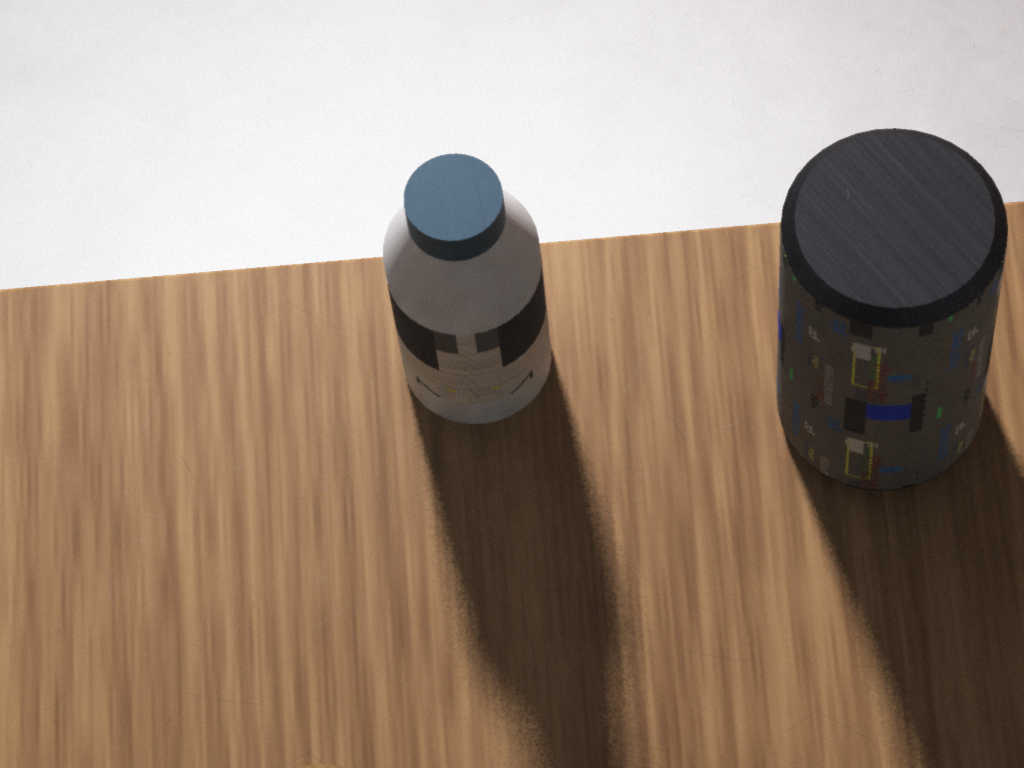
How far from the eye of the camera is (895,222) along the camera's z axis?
3.283 ft

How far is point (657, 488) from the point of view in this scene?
3.614ft

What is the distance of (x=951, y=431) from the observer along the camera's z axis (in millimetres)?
1068

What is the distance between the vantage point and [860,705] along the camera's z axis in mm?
1065

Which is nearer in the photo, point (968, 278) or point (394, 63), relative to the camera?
point (968, 278)

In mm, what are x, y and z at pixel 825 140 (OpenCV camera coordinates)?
(201, -156, 2207)

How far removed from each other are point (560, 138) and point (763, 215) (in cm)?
14.2

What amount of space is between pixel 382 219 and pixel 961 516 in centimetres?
114.2

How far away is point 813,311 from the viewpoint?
3.295 feet

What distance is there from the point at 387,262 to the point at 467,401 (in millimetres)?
66

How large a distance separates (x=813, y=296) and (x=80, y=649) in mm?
265

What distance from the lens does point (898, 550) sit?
108.7cm

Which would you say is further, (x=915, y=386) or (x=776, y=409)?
(x=776, y=409)

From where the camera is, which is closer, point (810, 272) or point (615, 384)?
point (810, 272)

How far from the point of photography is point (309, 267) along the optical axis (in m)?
1.145

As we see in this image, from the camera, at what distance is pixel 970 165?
1.008m

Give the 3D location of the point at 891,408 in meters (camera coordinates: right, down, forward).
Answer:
(0.114, 0.007, 1.039)
